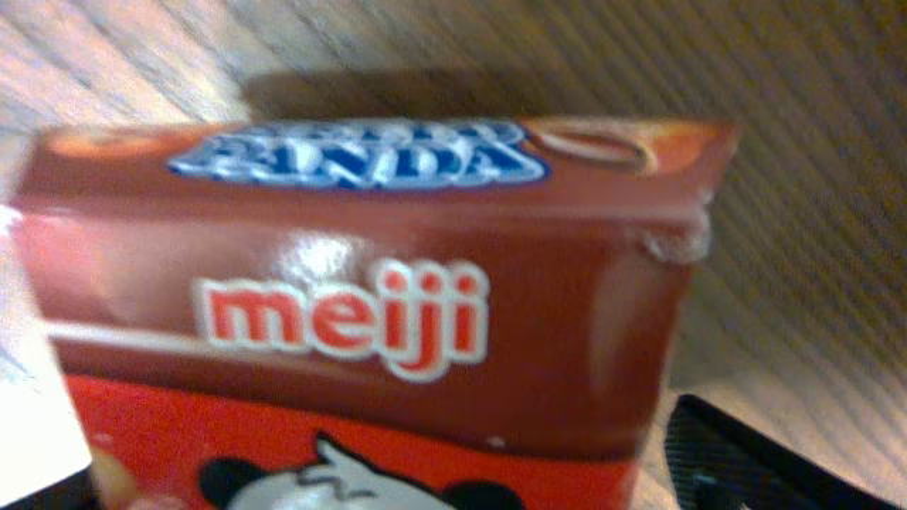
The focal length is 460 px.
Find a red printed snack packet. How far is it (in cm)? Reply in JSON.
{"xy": [360, 299], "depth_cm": 3.7}
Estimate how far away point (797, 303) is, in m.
0.098
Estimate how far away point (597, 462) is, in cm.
4.2
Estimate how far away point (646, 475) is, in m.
0.116
